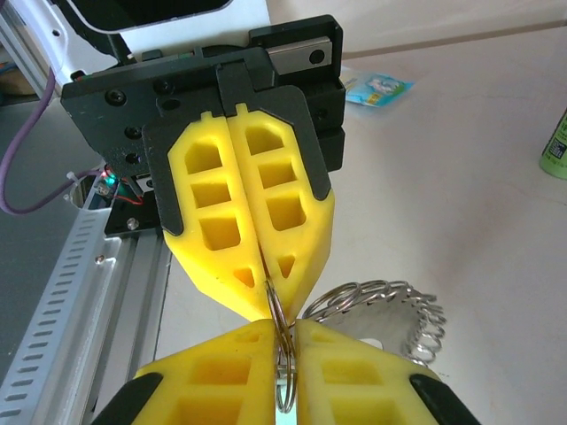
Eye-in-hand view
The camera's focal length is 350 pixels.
Question: side-to-side offset of the green cylinder @ (554, 157) from fingertips
Answer: 28.6 cm to the right

Question: Would moving the gripper 70 cm in its pointing direction leave it still before the green cylinder @ (554, 157)? Answer yes or no.
Answer: no

